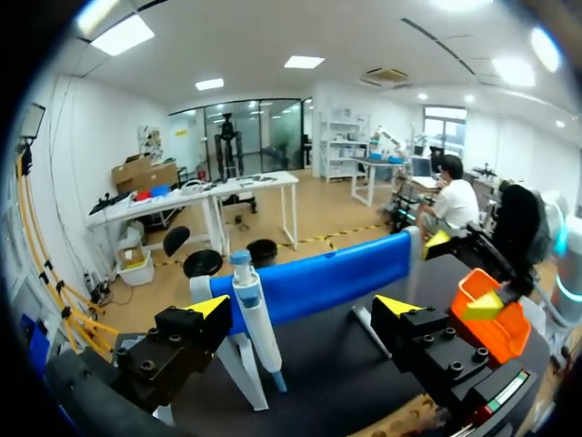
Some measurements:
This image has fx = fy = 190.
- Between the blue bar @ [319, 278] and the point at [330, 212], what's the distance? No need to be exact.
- Somewhere around 2.7 m.
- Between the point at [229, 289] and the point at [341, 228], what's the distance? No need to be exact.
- Somewhere around 2.4 m.
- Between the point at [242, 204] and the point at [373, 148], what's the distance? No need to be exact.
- Somewhere around 2.4 m.
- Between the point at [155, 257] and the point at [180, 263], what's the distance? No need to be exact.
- Somewhere around 0.5 m.
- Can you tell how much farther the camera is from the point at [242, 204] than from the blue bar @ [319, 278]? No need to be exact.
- Estimated 3.1 m.
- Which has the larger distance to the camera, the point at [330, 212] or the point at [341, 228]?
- That's the point at [330, 212].
